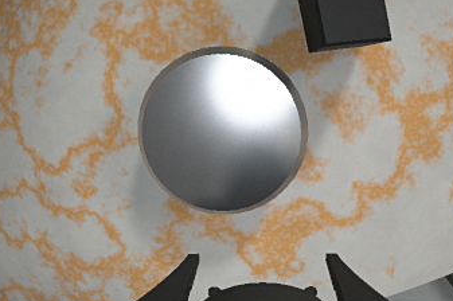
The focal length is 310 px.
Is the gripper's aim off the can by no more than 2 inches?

no

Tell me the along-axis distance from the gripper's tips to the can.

~0.4 inches

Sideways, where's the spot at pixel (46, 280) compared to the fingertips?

left by 7.7 inches

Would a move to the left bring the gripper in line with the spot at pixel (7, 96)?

yes

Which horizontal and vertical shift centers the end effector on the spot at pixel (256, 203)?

left by 0.1 inches, then up by 1.1 inches

